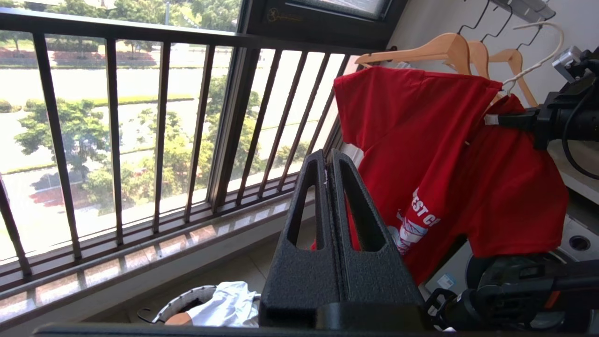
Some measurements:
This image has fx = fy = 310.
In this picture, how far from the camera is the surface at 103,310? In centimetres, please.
Close to 107 cm.

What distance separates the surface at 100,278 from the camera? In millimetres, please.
994 mm, roughly.

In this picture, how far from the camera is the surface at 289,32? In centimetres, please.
Roughly 97 cm from the viewpoint.

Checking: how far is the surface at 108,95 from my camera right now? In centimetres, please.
Close to 77 cm.

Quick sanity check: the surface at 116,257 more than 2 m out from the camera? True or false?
False.

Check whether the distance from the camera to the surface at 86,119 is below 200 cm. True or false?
True.

